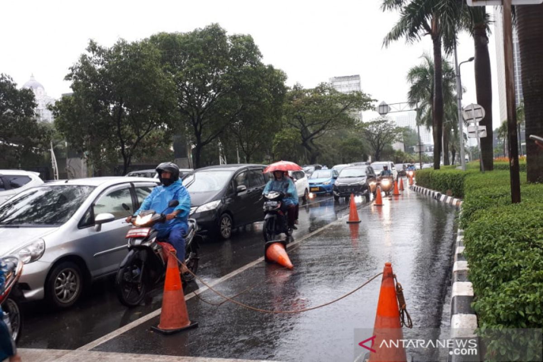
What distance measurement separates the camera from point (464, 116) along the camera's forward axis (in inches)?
661

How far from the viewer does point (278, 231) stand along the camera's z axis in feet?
31.1

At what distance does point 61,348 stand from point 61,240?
1612mm

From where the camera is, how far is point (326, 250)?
361 inches

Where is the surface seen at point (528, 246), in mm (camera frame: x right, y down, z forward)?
(1721, 437, 3301)

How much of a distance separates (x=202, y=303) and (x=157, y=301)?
0.64m

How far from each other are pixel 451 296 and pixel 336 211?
441 inches

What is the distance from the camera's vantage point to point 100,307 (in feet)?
20.1

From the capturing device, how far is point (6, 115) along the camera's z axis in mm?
26578

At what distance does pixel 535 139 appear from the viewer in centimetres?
500

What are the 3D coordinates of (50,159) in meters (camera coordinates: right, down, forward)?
(-25.22, -2.51, 56.41)

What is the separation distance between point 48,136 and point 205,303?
80.7ft

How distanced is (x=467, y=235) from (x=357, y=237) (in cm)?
602

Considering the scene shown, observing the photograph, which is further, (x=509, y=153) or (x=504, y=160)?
(x=504, y=160)

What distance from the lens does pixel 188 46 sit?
26.7 meters

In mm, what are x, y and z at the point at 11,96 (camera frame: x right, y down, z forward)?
(-14087, -4598, 26734)

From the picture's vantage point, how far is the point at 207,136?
116ft

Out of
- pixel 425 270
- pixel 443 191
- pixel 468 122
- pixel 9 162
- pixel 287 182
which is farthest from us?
pixel 9 162

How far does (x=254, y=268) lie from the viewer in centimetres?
791

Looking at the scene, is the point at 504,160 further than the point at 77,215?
Yes

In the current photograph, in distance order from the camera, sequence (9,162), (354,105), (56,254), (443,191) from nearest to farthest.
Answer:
(56,254) → (443,191) → (9,162) → (354,105)

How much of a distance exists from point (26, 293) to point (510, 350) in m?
5.01

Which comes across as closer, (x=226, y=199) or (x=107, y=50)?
(x=226, y=199)
